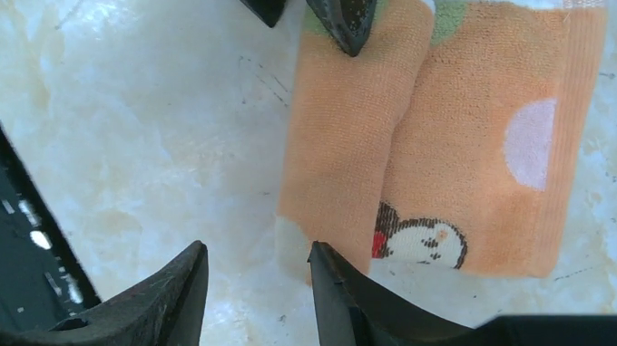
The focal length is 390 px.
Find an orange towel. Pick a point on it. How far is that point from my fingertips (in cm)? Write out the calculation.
Where the fingertips would meet: pixel (262, 248), depth ≈ 14.9 cm
Orange towel: pixel (444, 150), depth ≈ 18.5 cm
Ahead = object depth - fingertip depth = 18.5 - 14.9 = 3.6 cm
Right of the fingertips ≈ 8.5 cm
Down from the fingertips ≈ -4.1 cm
Straight-line distance = √(ahead² + right² + down²) = √(3.6² + 8.5² + (-4.1)²) = 10.1 cm
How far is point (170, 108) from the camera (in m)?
0.199
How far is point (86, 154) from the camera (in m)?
0.203
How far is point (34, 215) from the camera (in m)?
0.207
